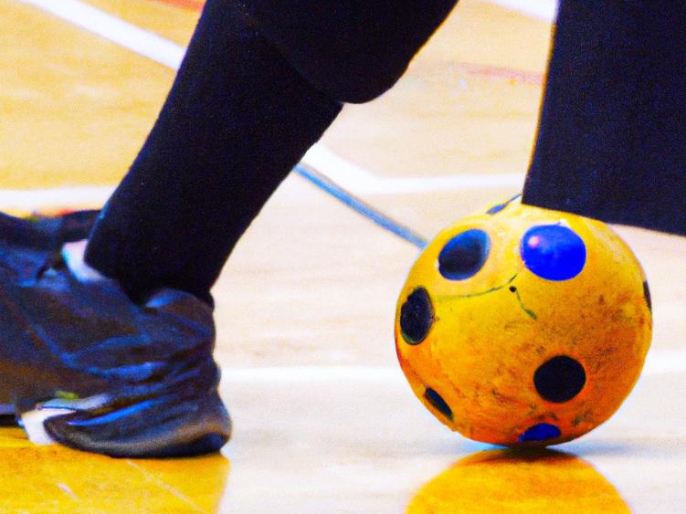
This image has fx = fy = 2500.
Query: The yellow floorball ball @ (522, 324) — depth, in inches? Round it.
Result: ~76 inches
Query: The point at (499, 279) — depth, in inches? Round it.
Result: ~76 inches
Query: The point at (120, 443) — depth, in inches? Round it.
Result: ~76 inches
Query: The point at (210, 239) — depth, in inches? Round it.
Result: ~76 inches
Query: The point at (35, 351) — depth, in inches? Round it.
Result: ~77 inches
